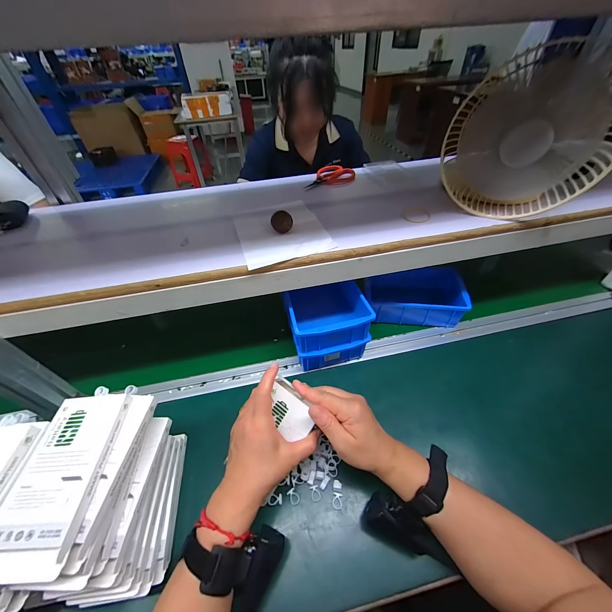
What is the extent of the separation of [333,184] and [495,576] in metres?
0.592

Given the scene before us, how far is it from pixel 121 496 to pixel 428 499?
1.084 ft

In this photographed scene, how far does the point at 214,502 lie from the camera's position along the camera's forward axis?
288mm

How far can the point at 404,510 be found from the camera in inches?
11.77

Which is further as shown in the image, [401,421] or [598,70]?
[598,70]

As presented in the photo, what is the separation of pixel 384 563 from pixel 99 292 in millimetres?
481

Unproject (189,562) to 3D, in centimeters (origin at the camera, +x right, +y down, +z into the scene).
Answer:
(-11.6, 25.4, 26.2)

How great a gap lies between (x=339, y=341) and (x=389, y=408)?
14.2 centimetres

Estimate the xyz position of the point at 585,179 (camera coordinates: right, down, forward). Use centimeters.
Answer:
(37.0, -16.7, 34.9)

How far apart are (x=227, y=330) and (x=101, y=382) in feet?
1.126

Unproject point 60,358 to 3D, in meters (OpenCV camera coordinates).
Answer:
(-0.559, 0.119, 0.600)

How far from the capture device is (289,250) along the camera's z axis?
373 millimetres

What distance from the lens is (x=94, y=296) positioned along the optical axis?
1.104ft

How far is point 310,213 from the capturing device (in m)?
0.442

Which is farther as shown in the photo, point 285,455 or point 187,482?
point 187,482

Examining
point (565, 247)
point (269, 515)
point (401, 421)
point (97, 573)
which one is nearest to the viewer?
point (97, 573)

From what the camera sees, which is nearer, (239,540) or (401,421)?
(239,540)

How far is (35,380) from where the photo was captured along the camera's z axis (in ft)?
1.227

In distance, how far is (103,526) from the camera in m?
0.251

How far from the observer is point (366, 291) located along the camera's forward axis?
55.3 cm

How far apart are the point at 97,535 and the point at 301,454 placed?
0.205 metres

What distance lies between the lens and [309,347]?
17.21 inches

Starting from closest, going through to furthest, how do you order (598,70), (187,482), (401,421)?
(187,482) → (401,421) → (598,70)
